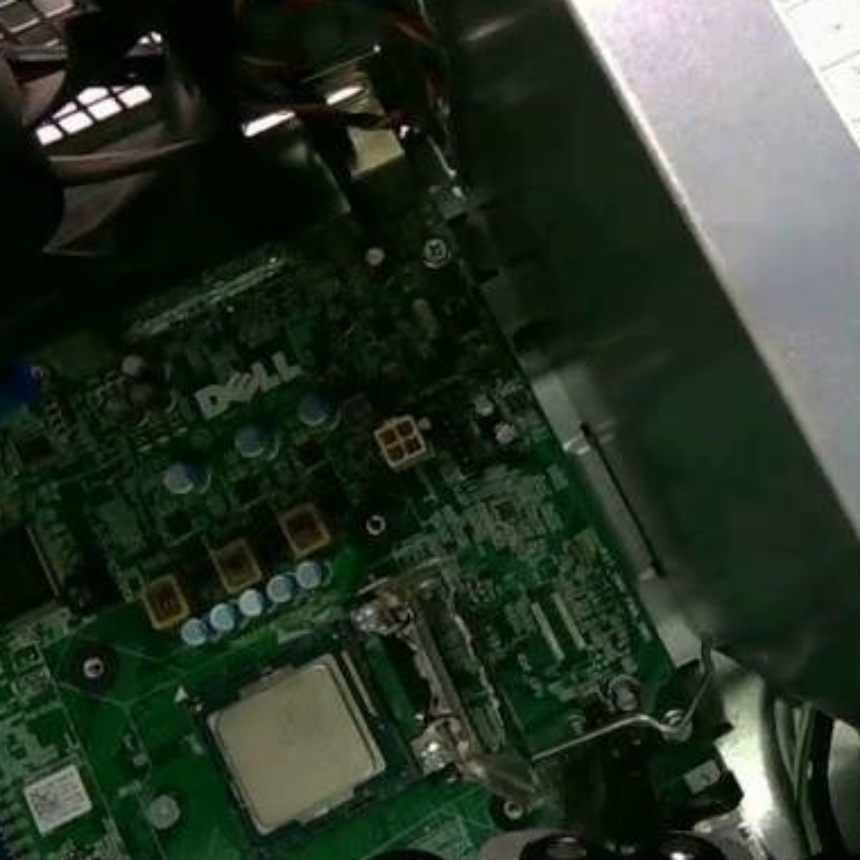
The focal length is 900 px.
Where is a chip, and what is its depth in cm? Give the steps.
Location: (295, 738)
Opposite edges: (268, 675), (333, 807)
Size in pixels = √((333 − 268)² + (807 − 675)²) = 147 px
True size ≈ 3.4 cm
Depth = focal length × true size ÷ size in pixels = 900 × 3.4 ÷ 147 = 20.8 cm
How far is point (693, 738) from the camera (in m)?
0.22
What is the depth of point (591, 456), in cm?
23.1
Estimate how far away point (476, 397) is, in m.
0.22
